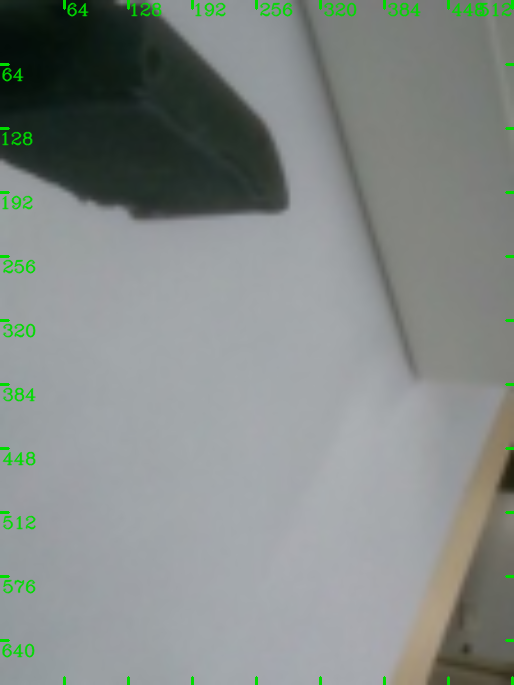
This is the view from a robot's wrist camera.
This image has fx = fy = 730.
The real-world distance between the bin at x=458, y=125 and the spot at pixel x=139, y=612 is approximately 27cm.
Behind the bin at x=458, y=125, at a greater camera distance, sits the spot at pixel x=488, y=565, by 209cm.
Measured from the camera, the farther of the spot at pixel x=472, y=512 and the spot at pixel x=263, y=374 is the spot at pixel x=472, y=512.
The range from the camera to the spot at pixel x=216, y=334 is 32cm.
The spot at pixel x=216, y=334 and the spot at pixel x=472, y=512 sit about 37cm from each other.
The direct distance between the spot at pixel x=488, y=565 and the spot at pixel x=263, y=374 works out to 238cm.
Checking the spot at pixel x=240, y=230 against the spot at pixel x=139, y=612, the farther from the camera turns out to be the spot at pixel x=240, y=230.
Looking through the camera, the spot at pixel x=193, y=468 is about 30cm away.
